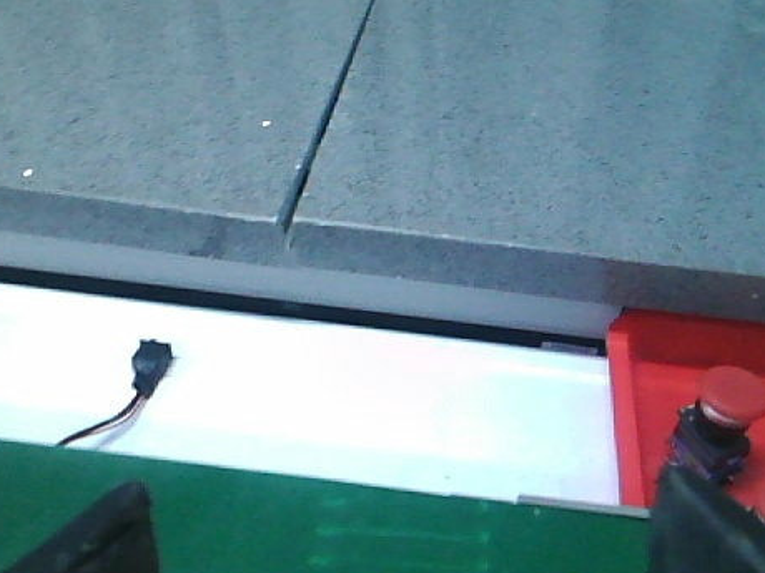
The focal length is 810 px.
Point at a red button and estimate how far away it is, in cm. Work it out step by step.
Location: (737, 397)
Opposite edges: (735, 367), (735, 424)
Size in the image = 424 - 367 = 57 px
True size ≈ 3.2 cm
Depth = focal length · true size / size in the image = 810 · 3.2 / 57 = 45.5 cm
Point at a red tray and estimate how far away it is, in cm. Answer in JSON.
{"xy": [659, 349], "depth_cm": 54.1}
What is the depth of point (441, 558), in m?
0.366
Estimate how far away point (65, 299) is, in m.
0.577
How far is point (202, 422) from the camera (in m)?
0.501
